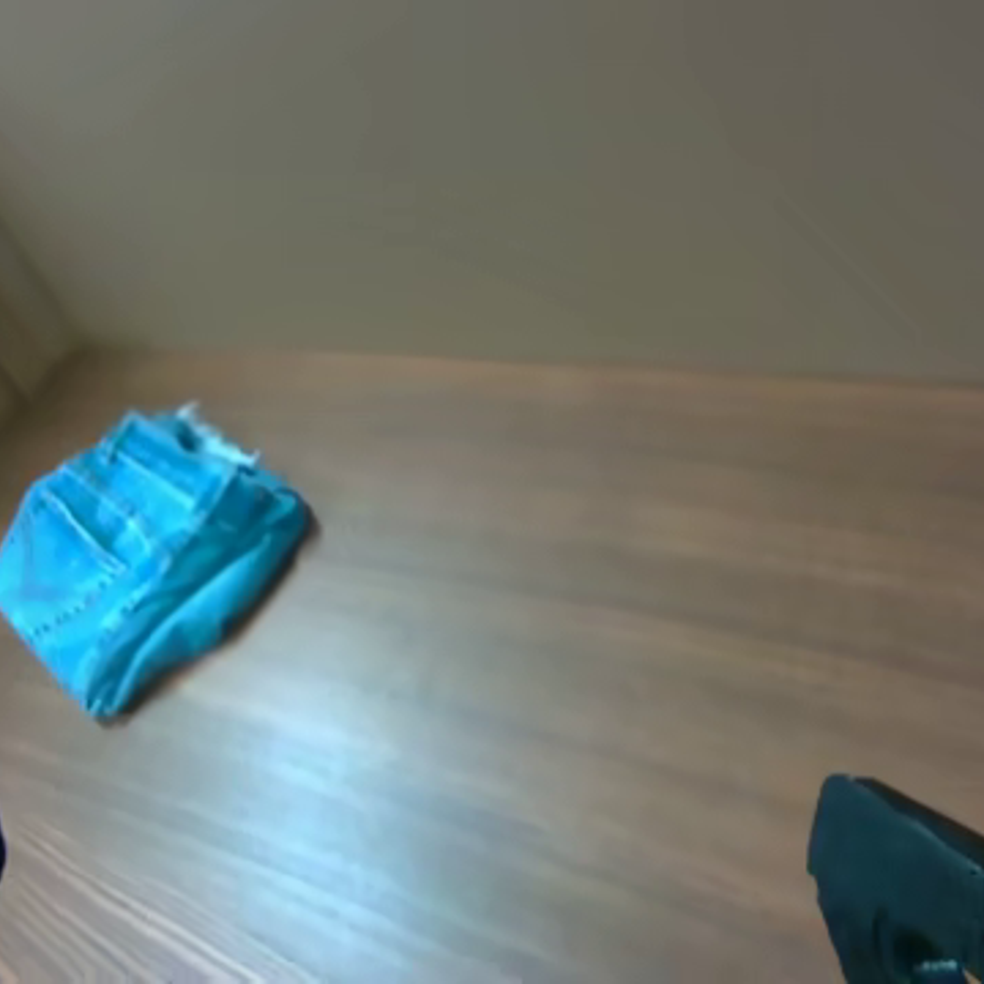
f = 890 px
The deep blue garment at [154, 534] measures 0.224 m across.
The deep blue garment at [154, 534] has a depth from the camera of 0.722 m.
